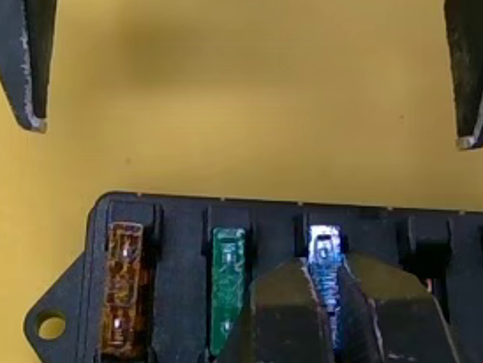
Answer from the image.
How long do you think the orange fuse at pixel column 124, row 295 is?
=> 0.9 inches
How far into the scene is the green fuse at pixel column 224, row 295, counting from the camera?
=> 4.4 inches
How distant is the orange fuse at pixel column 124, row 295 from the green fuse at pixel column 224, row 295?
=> 0.6 inches
